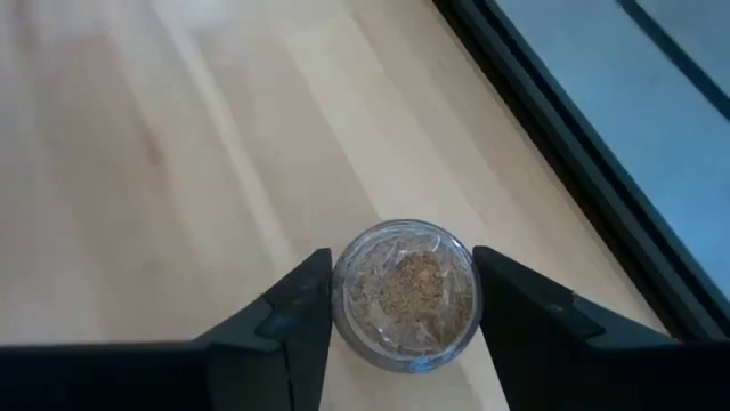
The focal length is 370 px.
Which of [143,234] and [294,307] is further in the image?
[143,234]

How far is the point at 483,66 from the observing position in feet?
0.711

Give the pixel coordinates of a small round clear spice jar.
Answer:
(405, 293)

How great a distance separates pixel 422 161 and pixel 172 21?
17.1 centimetres

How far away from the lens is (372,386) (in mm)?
167

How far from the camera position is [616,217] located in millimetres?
181

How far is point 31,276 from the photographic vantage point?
0.176 meters

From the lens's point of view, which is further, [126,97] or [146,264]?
[126,97]

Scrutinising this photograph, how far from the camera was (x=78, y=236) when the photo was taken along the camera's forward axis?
0.182 metres

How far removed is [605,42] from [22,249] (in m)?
1.158

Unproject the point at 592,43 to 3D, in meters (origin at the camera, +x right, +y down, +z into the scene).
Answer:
(0.567, -0.404, 0.913)

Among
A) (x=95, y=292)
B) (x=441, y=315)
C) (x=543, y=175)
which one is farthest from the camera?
(x=543, y=175)

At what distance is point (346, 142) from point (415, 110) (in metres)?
0.044

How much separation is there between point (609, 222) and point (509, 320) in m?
0.140

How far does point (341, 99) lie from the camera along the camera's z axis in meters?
0.208

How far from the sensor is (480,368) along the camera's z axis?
0.560 ft

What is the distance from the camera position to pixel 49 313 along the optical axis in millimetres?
172

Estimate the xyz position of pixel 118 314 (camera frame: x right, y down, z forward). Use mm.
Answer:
(-115, 51, 172)
